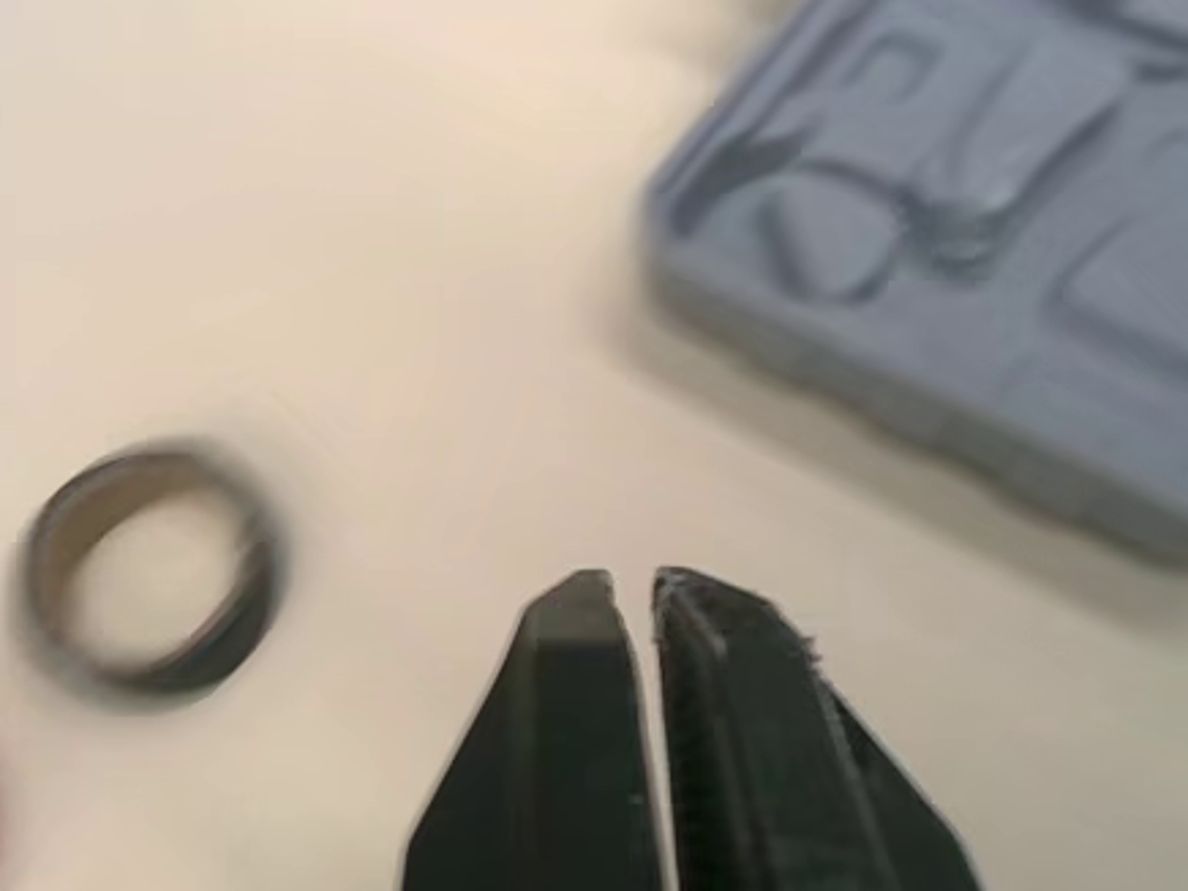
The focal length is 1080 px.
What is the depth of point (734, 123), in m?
0.205
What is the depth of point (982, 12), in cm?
22.1
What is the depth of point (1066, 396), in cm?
18.1
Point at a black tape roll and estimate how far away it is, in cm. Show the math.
Pixel: (132, 483)
Endpoints: (23, 569), (282, 569)
Size in the image = 282 - 23 = 259 px
Real size ≈ 4.3 cm
Distance from the camera = focal length · real size / size in the image = 1080 · 4.3 / 259 = 17.9 cm
